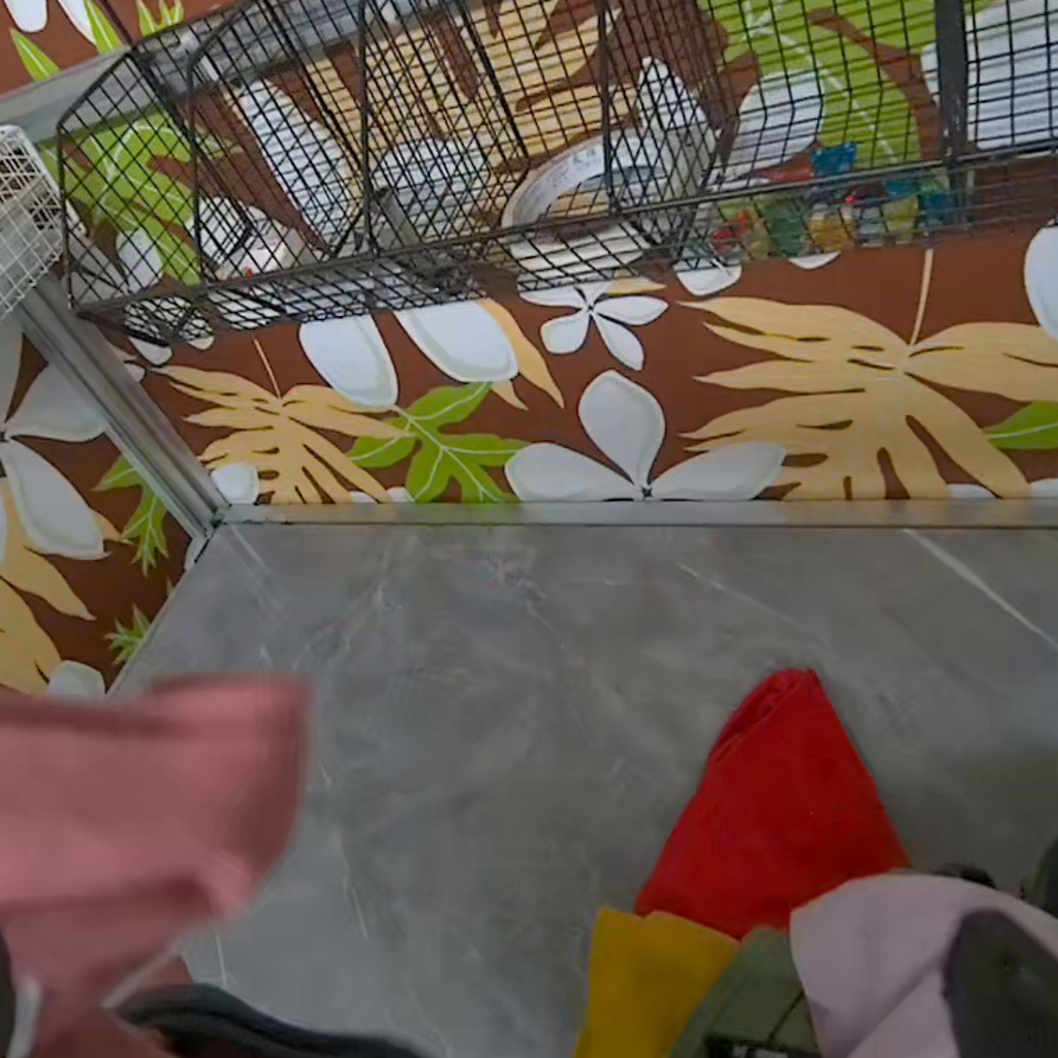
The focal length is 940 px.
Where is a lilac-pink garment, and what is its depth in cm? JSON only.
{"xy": [879, 933], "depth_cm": 33.7}
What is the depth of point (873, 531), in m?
0.601
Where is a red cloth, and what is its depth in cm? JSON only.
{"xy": [785, 828], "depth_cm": 46.0}
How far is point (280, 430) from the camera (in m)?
0.853
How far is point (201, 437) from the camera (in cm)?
90.9
